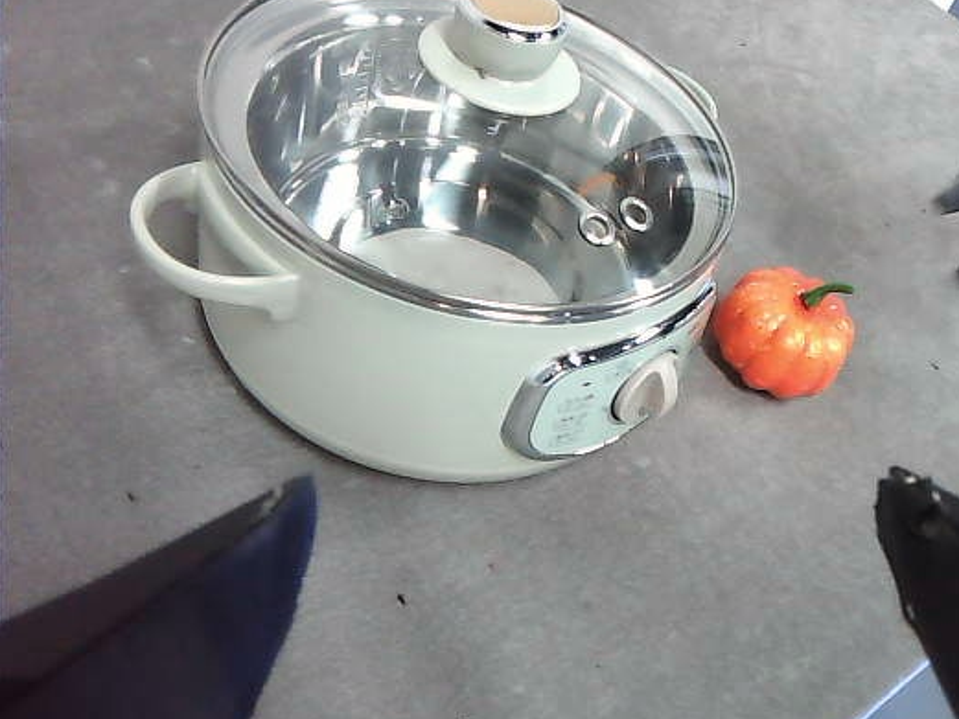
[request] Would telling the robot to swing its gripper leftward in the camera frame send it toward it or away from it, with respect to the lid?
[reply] Toward it.
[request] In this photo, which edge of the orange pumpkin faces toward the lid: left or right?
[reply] Left.
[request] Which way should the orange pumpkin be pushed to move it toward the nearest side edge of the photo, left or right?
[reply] Right.
